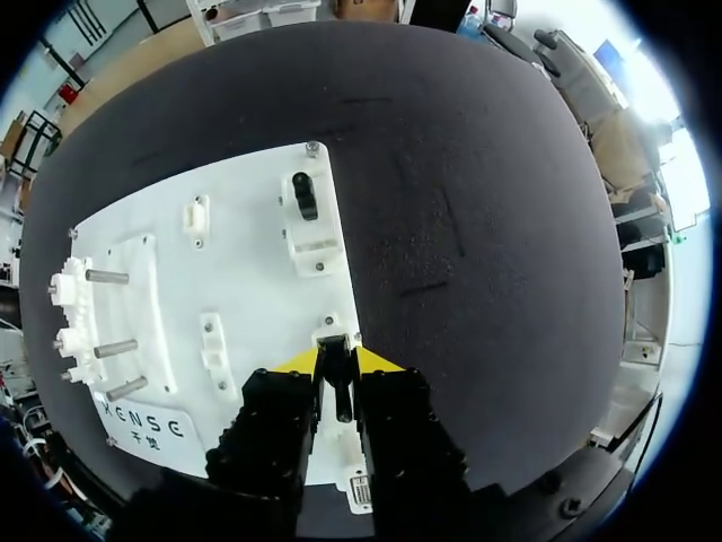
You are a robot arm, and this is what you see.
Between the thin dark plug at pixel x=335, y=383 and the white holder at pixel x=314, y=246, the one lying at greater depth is the white holder.
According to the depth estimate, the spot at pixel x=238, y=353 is 5.2 inches from the camera.
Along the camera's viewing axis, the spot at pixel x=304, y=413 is 2.4 inches out.
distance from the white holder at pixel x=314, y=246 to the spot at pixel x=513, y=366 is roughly 7.5 inches
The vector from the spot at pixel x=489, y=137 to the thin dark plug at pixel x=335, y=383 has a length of 9.4 inches.
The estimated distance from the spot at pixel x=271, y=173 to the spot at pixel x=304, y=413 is 5.6 inches.
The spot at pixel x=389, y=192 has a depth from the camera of 6.3 inches.
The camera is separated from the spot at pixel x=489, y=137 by 6.9 inches.
